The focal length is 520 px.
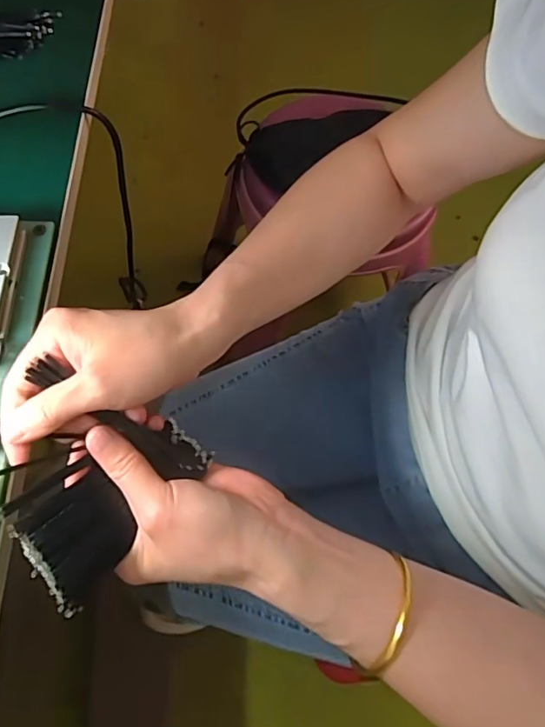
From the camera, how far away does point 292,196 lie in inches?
13.37

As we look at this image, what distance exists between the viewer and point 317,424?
0.526 m

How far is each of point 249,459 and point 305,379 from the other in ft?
0.308

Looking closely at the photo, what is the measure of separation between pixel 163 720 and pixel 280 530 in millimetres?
761

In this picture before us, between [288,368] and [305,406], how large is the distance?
0.130 feet

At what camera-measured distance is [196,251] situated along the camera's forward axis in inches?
48.26

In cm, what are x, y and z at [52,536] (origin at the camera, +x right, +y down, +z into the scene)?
(-10.5, 8.0, 24.4)

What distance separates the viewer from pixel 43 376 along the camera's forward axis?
0.248 metres

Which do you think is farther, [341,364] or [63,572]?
[341,364]

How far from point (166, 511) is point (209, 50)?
207.5 centimetres

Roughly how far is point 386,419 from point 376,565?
0.631 feet

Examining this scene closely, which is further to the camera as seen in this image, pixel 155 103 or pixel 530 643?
pixel 155 103

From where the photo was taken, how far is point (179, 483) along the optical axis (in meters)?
0.267

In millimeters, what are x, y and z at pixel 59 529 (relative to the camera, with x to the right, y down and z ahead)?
(-104, 77, 248)

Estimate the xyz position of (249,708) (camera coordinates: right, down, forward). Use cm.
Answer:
(-5.0, 52.7, 90.6)

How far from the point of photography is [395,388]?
464 mm

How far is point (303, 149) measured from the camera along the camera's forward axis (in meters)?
0.704

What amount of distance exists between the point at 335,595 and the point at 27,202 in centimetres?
30.1

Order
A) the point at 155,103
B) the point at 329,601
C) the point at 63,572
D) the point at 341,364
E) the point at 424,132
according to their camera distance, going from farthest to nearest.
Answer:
the point at 155,103 > the point at 341,364 > the point at 424,132 > the point at 329,601 > the point at 63,572

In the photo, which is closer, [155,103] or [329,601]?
[329,601]

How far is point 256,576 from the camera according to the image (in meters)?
0.264

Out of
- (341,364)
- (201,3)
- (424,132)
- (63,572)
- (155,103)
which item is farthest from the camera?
(201,3)

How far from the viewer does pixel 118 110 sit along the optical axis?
1.235 meters
